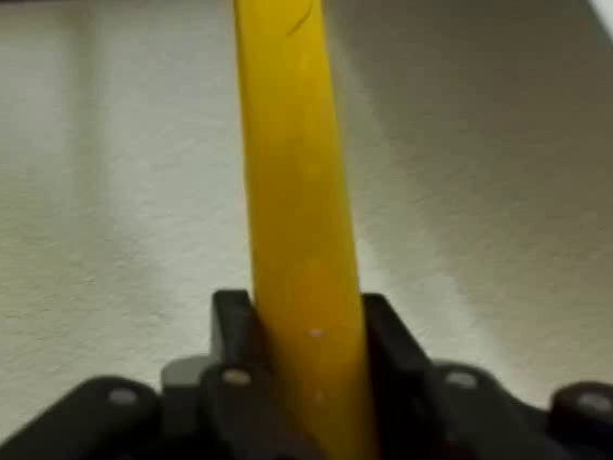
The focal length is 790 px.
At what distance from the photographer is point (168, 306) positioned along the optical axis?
582 mm

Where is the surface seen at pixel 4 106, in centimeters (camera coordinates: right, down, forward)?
(-27.1, -11.3, 68.4)

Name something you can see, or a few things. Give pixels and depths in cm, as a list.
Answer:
- handle [295,131]: 16.8 cm

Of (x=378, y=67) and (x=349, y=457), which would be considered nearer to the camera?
(x=349, y=457)

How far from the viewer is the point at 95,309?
57.2 cm

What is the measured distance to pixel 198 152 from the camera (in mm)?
678

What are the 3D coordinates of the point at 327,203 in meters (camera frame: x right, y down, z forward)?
(0.004, -0.005, 0.162)

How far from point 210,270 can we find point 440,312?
17.3cm

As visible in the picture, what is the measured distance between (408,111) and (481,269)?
0.564ft

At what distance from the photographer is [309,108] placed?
171 mm

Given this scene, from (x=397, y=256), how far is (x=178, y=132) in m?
0.22

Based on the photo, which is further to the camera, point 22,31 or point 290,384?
point 22,31

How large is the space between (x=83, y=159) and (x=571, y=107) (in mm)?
432

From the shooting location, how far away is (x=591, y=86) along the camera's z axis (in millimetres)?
775

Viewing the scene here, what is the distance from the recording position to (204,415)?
11.9 centimetres

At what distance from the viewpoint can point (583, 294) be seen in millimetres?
634

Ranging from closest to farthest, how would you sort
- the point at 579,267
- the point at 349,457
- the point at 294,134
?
the point at 349,457 → the point at 294,134 → the point at 579,267

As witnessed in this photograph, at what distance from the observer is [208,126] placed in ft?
2.29
